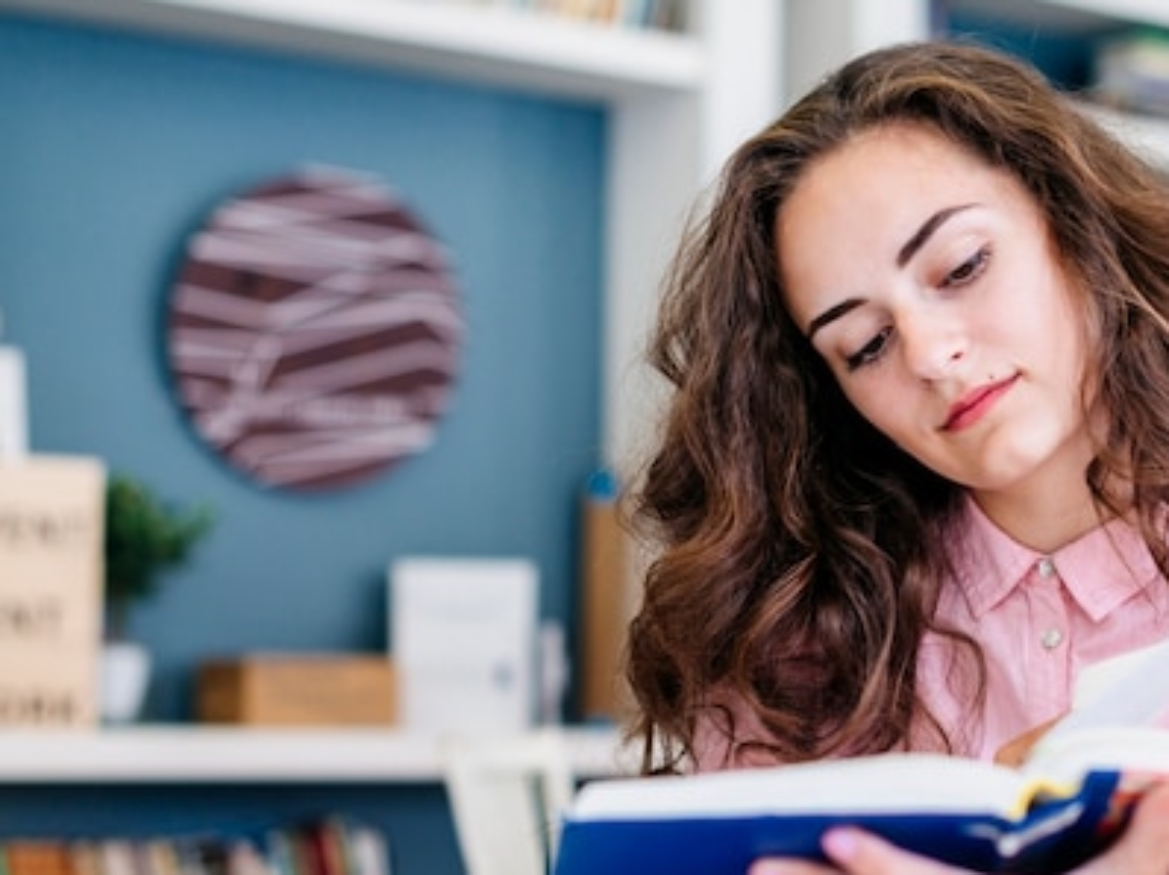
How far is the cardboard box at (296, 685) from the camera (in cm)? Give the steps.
Endpoints: (194, 689), (396, 689)
Physical size ≈ 29.5 cm
Size in the image = 396 - 194 = 202 px
Focal length ≈ 2490 px
Depth = focal length × physical size / size in the image = 2490 × 29.5 / 202 = 363.6 cm
